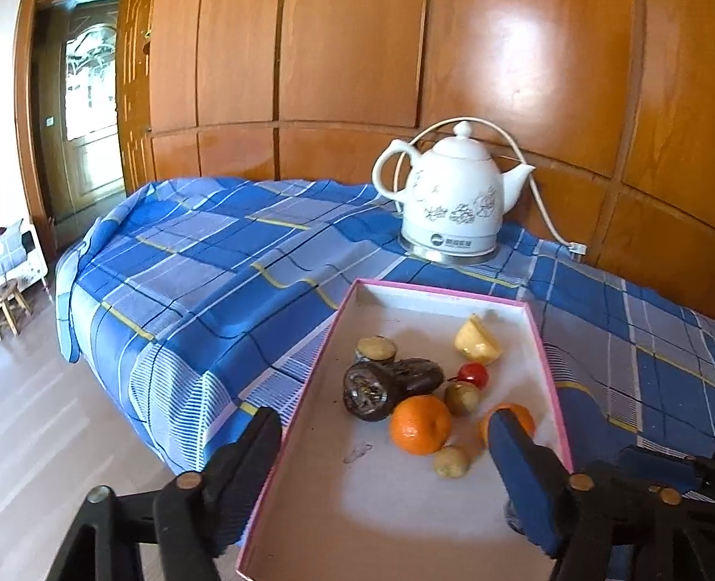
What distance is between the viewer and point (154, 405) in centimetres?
27.5

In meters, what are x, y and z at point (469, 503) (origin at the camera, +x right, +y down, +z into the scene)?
(0.071, 0.137, 0.179)

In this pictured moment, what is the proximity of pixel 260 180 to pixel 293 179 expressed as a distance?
0.13 m

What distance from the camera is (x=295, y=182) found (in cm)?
78.9

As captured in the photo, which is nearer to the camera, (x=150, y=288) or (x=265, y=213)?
(x=150, y=288)

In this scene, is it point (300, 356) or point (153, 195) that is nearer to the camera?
point (300, 356)

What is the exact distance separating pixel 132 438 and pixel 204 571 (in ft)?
3.39

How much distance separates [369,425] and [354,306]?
0.14 m

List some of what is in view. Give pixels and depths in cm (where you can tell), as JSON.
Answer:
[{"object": "small stool", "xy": [4, 293]}, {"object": "white electric kettle", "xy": [455, 206], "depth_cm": 42.7}, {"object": "pink-rimmed shallow box", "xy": [298, 427], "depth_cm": 21.7}, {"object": "small red fruit", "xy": [473, 374], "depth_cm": 25.5}, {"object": "wooden panel wall", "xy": [497, 46], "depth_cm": 45.0}]

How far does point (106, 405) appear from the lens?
85.0 cm

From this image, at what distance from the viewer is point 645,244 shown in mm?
449

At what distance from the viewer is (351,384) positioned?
236 millimetres

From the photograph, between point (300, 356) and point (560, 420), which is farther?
point (300, 356)

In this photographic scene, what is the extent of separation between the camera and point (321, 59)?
25.08 inches

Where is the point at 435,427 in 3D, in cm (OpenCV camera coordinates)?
(5.0, 8.8, 20.1)

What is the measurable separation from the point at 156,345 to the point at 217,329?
6.8 centimetres

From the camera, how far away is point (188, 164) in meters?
1.04

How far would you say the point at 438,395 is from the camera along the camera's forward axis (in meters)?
0.26
